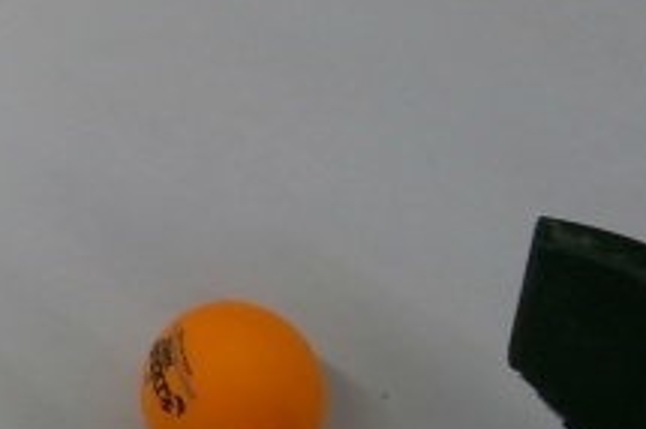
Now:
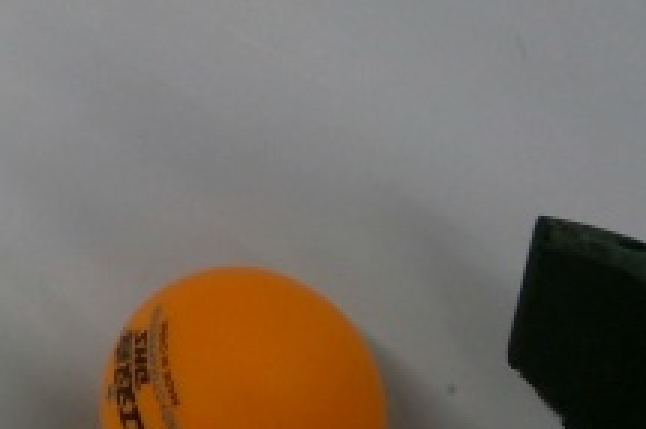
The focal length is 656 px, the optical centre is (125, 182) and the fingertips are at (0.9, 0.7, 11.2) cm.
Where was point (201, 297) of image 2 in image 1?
[206, 315]
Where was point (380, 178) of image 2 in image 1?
[331, 254]
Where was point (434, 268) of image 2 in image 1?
[369, 315]
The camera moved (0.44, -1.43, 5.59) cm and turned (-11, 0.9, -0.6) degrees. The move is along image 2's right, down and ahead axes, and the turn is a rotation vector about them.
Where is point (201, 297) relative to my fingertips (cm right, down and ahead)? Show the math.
Same point in image 1: (206, 315)
Lens distortion: small
Without the rotation = (206, 315) rotated by (11, -0.9, 0.6) degrees = (193, 188)
Disparity in y = 188 - 297 = -109 px
Pixels from centre = 188 - 182 = 6 px
Depth = (focal length * move down - pixels from centre * move ahead) / disparity = (656 * (-1.43) - 6 * 5.59) / (-109) = (-938.08 - 33.54) / (-109) = -971.62 / (-109) = 8.9 cm
Right of the camera = (x - centre x) * depth / focal length = (201 - 125) * 8.9 / 656 = 1.0 cm
Down from the camera = (y - centre y) * depth / focal length = (297 - 182) * 8.9 / 656 = 1.6 cm
From the fingertips = (right, down, depth) - fingertips = (1.0, 1.6, 8.9) - (0.9, 0.7, 11.2) = (0.1, 0.9, -2.3) cm
Is that point where the fingertips would close? yes
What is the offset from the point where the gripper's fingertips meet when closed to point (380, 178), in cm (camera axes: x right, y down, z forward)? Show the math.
Same point in image 1: (331, 254)
Lens distortion: small
Without the rotation = (331, 254) rotated by (11, -0.9, 0.6) degrees = (319, 130)
Disparity in x = 319 - 380 = -61 px
Pixels from centre = 319 - 125 = 194 px
Depth = (focal length * move right - pixels from centre * move ahead) / disparity = (656 * 0.44 - 194 * 5.59) / (-61) = (288.64 - 1084.46) / (-61) = -795.82 / (-61) = 13.0 cm
Right of the camera = (x - centre x) * depth / focal length = (380 - 125) * 13.0 / 656 = 5.1 cm
Down from the camera = (y - centre y) * depth / focal length = (178 - 182) * 13.0 / 656 = -0.1 cm
From the fingertips = (right, down, depth) - fingertips = (5.1, -0.1, 13.0) - (0.9, 0.7, 11.2) = (4.2, -0.8, 1.8) cm
Is that point where the fingertips would close? no
